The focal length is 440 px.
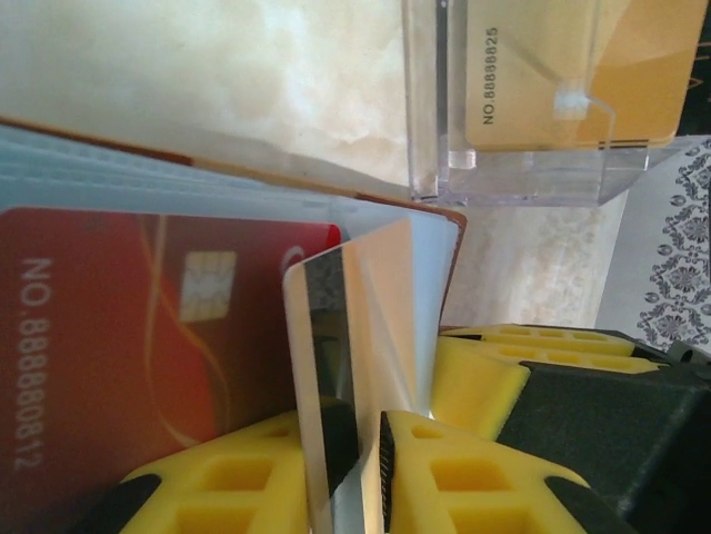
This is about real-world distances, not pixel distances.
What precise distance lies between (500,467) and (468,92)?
0.10m

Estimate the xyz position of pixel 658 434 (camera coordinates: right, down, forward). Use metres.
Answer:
(0.071, 0.037, 0.099)

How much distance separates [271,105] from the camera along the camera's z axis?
8.1cm

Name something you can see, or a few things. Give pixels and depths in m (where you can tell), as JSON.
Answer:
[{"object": "tan credit card", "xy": [378, 289], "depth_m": 0.097}, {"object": "clear stand", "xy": [522, 134]}, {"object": "red credit card", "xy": [122, 334], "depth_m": 0.061}]

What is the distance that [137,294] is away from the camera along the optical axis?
62mm

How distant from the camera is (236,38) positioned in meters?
0.07

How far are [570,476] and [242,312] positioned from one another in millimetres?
58

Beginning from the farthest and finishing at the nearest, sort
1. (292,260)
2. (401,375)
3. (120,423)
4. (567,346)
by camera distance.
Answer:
(567,346) > (401,375) > (292,260) > (120,423)

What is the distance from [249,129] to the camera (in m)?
0.08

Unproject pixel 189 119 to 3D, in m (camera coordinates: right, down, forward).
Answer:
(-0.025, -0.024, 0.069)

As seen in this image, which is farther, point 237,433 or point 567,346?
point 567,346

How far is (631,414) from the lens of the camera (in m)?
0.10

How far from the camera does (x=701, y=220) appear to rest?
502 mm

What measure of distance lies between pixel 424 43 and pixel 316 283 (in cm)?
7.8

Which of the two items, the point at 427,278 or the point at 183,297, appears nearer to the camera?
the point at 183,297

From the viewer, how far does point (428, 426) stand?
0.08 m

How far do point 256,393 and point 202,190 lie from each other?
38mm

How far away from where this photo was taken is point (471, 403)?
0.385ft
